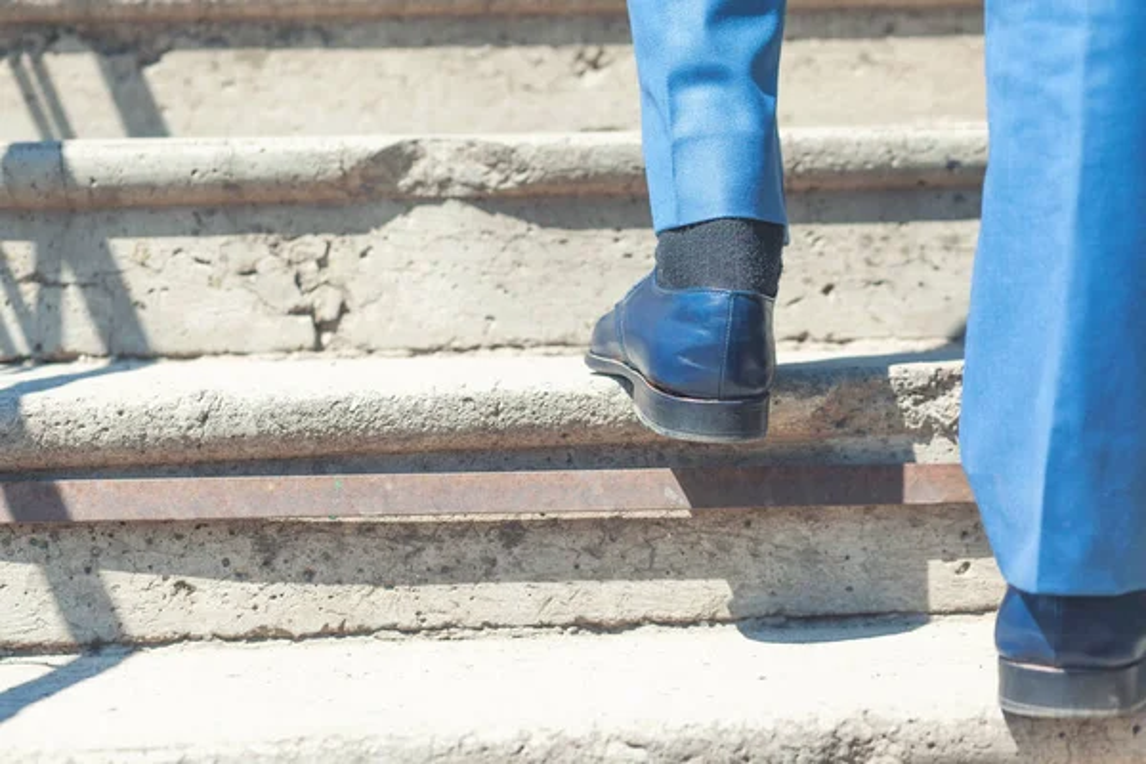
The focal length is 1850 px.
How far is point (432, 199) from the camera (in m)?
1.504
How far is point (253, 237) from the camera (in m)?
1.514
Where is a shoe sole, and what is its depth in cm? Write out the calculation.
Position in the image: (688, 409)
Edges: (585, 361), (764, 434)
Span in the image = √((764 − 585)² + (434 − 361)²) = 193 px
Real span ≈ 12.5 cm
Distance from the camera = focal length × real span ÷ span in the image = 1850 × 12.5 ÷ 193 = 119.8 cm
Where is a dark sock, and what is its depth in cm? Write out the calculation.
Position in the image: (722, 256)
Edges: (657, 256), (782, 253)
Span in the image = √((782 − 657)² + (256 − 253)²) = 125 px
Real span ≈ 8.0 cm
Distance from the camera = focal length × real span ÷ span in the image = 1850 × 8.0 ÷ 125 = 118.4 cm
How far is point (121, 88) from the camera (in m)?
1.663
